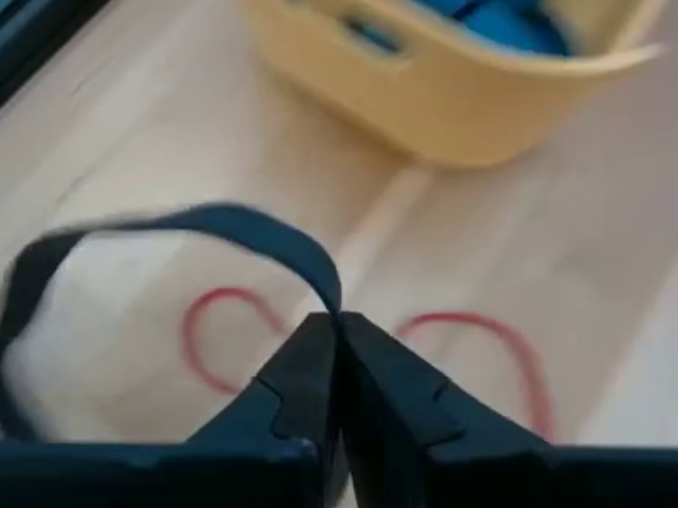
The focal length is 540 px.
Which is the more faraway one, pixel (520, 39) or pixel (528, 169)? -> Pixel (528, 169)
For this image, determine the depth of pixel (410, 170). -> Approx. 20.1 cm
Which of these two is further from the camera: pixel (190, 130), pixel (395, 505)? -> Pixel (190, 130)
